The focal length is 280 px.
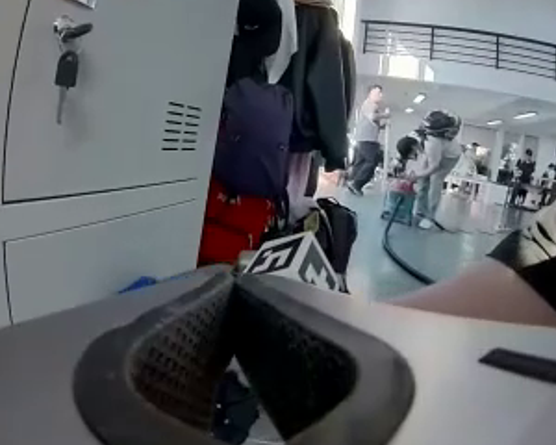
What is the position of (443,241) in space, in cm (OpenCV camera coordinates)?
(181.7, 28.3, 303.3)

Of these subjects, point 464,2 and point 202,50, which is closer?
point 202,50

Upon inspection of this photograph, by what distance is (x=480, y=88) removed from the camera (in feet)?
16.405

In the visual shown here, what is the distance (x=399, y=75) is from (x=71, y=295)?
22.479 feet

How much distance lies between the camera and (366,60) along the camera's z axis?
5.521m

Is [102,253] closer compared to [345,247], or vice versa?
[102,253]

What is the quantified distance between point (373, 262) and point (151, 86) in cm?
233.5

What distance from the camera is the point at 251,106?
0.804 metres

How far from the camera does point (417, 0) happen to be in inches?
185.35

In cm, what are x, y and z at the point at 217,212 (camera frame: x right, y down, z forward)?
(-19.9, -3.0, 93.2)

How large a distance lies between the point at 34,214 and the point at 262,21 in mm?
941

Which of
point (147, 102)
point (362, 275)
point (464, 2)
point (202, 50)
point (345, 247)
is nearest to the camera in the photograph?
point (147, 102)

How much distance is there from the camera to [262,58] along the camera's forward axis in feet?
2.915

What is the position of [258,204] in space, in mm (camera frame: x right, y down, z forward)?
(-64, -57, 940)

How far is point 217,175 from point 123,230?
605 mm

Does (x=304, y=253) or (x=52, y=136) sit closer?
(x=52, y=136)

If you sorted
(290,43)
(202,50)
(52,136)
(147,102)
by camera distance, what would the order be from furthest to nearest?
(290,43) > (202,50) > (147,102) > (52,136)

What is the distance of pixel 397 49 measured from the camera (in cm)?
542.2

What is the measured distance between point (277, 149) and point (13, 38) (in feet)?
2.514

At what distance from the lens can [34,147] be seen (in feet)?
0.531

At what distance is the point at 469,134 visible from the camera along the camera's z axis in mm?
5319

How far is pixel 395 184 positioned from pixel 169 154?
10.572 ft

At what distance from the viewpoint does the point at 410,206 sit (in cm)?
323.7
